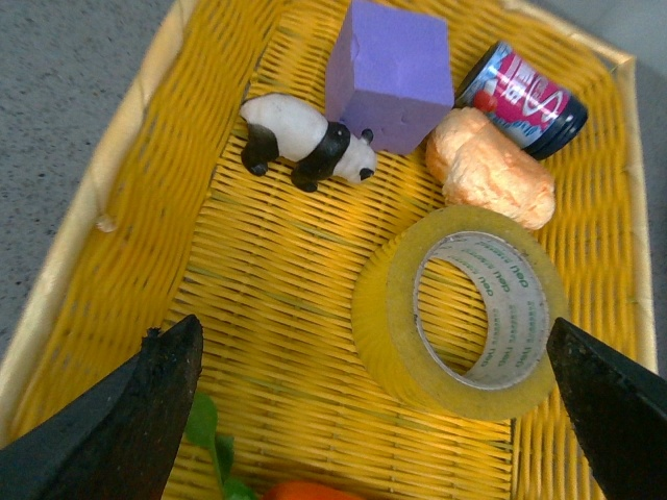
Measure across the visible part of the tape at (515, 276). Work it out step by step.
Physical size ≈ 10.7 cm
Opposite edges: (439, 409), (479, 208)
Size in the image = √((479 - 439)² + (409 - 208)²) = 205 px
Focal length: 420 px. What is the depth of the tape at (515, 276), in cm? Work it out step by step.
Distance = focal length · physical size / size in the image = 420 · 10.7 / 205 = 21.9 cm
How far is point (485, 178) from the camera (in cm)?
23.6
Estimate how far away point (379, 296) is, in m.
0.20
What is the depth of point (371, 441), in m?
0.22
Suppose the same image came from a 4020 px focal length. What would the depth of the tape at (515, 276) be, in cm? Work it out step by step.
Distance = focal length · physical size / size in the image = 4020 · 10.7 / 205 = 209.8 cm
